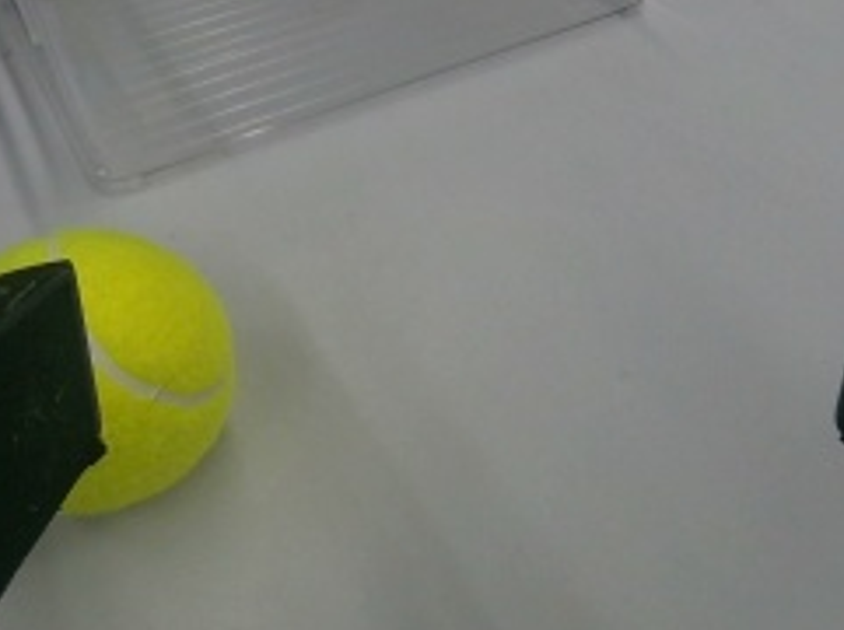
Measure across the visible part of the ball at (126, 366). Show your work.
Real size ≈ 6.2 cm
Opposite edges: (70, 231), (174, 483)
Size in the image = √((174 − 70)² + (483 − 231)²) = 273 px
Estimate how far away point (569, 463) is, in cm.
20.6
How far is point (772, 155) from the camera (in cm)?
28.8
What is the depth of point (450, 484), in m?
0.201
